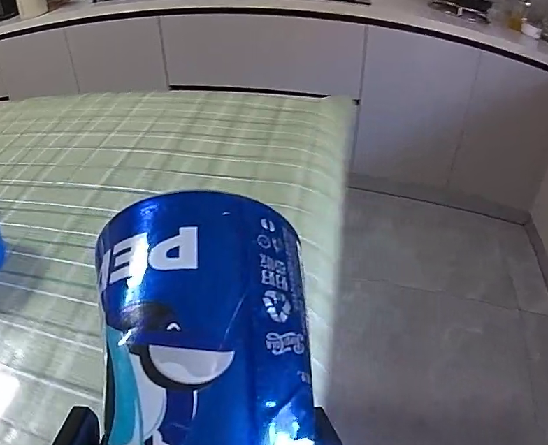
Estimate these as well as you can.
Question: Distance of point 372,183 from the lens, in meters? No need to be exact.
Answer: 1.8 m.

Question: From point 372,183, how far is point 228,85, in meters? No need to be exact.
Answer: 0.7 m.

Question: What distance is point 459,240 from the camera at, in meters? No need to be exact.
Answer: 1.6 m.

